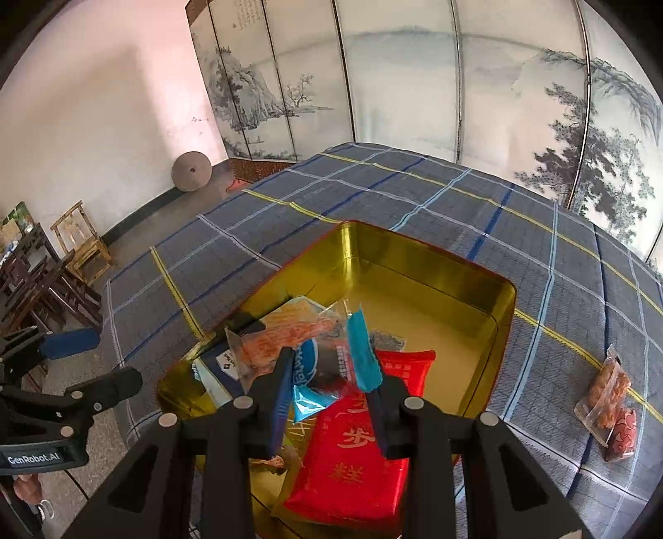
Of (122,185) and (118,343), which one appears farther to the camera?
(122,185)

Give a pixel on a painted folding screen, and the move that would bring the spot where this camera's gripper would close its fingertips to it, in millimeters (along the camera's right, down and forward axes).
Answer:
(414, 82), offset (346, -834, 583)

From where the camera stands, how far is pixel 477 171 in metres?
0.434

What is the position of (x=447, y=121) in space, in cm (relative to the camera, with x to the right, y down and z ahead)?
(47.2, -64.4, 75.7)

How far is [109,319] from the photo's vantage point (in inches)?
10.50

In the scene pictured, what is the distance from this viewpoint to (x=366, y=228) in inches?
9.43

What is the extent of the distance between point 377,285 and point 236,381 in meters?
0.157

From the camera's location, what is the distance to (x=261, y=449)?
0.208ft

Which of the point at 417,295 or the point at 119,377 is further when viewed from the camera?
the point at 417,295

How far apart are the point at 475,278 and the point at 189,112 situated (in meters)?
3.114

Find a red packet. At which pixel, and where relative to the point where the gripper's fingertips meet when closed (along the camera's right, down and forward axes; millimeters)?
(356, 456), offset (14, 46, -25)

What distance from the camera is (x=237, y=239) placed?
345mm

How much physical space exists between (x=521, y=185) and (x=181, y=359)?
108.0 cm

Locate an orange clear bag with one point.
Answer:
[286, 344]

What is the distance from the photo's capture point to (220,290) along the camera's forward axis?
0.274 m

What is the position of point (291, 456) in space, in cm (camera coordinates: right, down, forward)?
(-1.9, 9.0, 11.3)

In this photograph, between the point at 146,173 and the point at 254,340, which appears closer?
the point at 254,340

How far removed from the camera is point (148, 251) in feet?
1.222

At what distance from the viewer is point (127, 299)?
290 millimetres

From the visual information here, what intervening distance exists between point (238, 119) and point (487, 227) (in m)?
1.894

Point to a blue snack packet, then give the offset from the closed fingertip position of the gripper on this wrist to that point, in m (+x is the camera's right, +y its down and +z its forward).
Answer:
(332, 365), offset (0.001, -0.005, -0.031)
